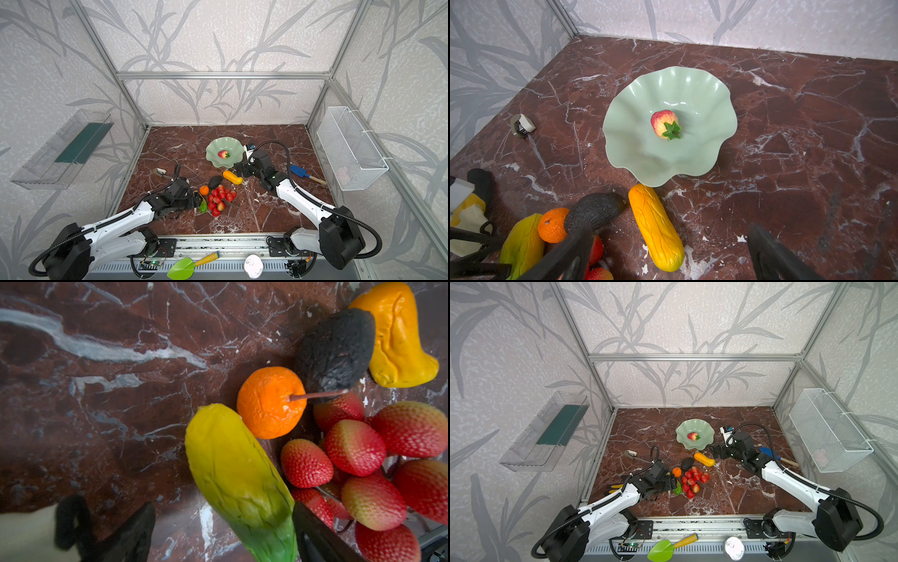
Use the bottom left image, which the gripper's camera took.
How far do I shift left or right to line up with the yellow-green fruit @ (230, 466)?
5 millimeters right
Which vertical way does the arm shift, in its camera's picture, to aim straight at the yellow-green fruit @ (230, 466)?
Up
